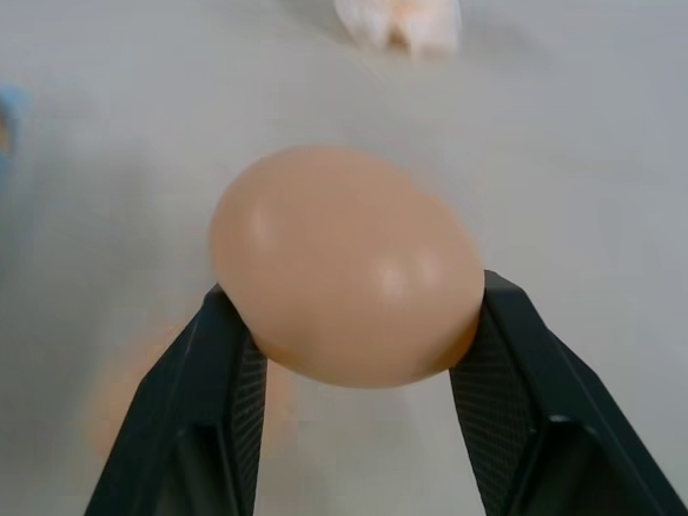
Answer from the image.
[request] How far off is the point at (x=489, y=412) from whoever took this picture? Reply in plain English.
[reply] It's about 7.2cm away.
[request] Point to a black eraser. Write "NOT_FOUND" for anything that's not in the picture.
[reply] NOT_FOUND
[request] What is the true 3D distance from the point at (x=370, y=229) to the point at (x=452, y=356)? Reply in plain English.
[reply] About 2.4cm apart.
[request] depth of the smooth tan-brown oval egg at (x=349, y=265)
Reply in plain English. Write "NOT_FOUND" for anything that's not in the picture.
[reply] Maybe 6.7cm.
